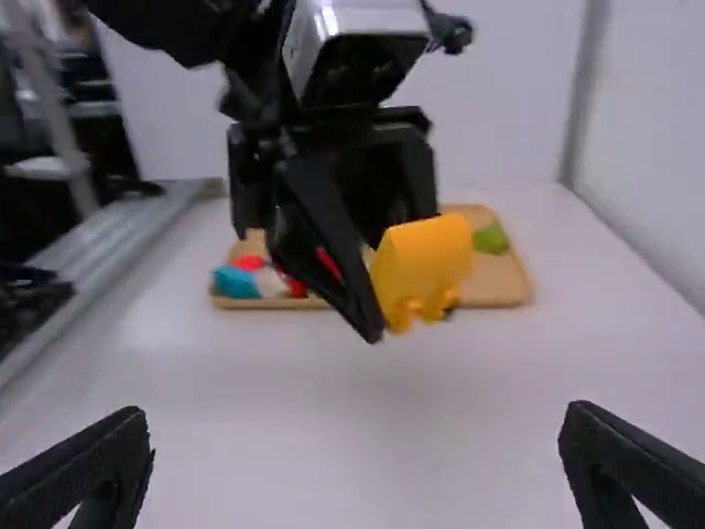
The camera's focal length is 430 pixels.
Q: If I drew a straight line from pixel column 317, row 429 to pixel column 587, row 125, how long would it be, in inches?
A: 26.9 inches
Q: If I drew a straight line from pixel column 123, row 112 to pixel column 581, row 71, how long would it be, in inches?
A: 31.7 inches
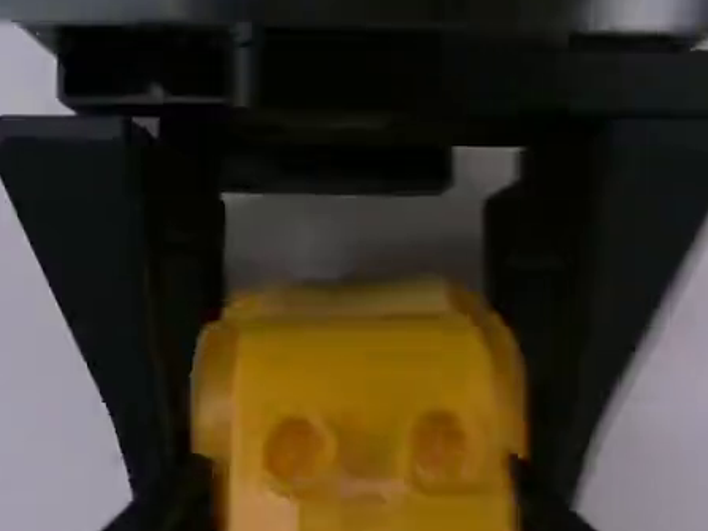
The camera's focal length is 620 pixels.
Q: If I drew a straight line from pixel column 409, row 479 to pixel column 399, row 270, how long would it be, in inches?
A: 3.3 inches
Q: If I drew a straight line from pixel column 331, row 214 to pixel column 312, row 514, how long would it be, in inches?
A: 3.9 inches
